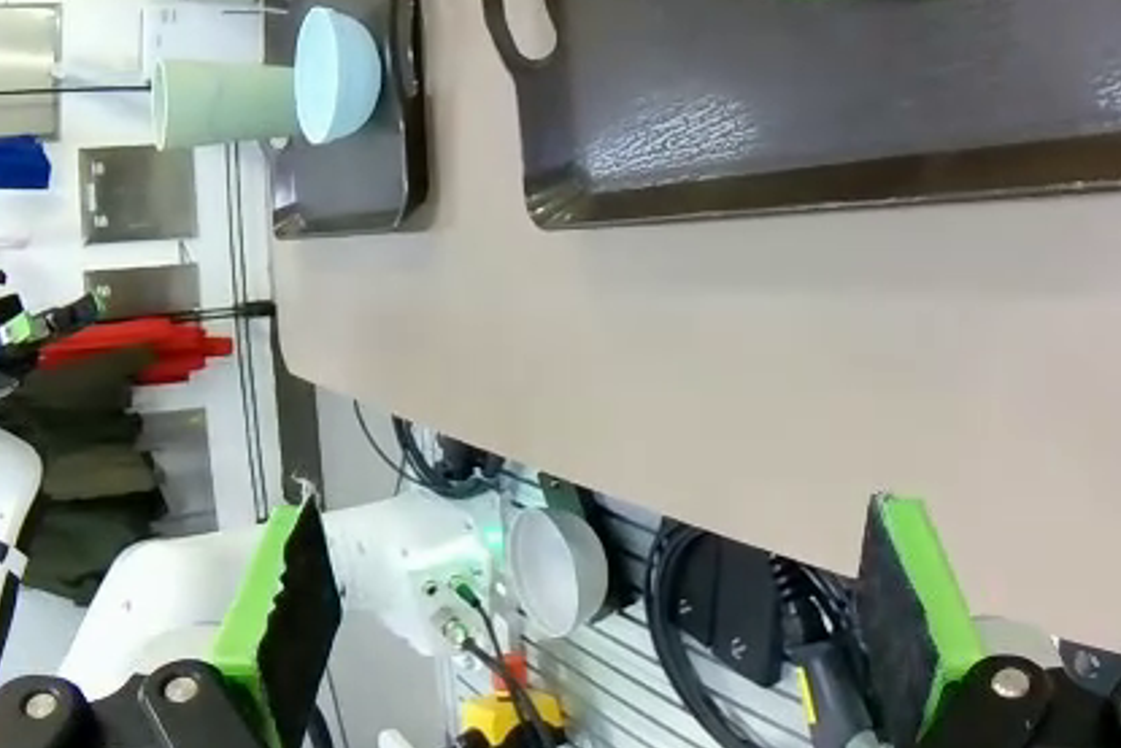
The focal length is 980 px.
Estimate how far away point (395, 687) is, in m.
3.494
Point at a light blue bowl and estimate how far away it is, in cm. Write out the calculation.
Pixel: (339, 68)
Edge pixels: (339, 12), (339, 139)
Size in the image = 139 - 12 = 127 px
Actual size: about 10.4 cm
Depth = focal length * actual size / size in the image = 980 * 10.4 / 127 = 80.3 cm
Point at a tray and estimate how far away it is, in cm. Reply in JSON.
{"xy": [1022, 60], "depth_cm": 31.5}
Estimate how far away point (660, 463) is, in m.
0.517
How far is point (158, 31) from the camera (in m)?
3.952
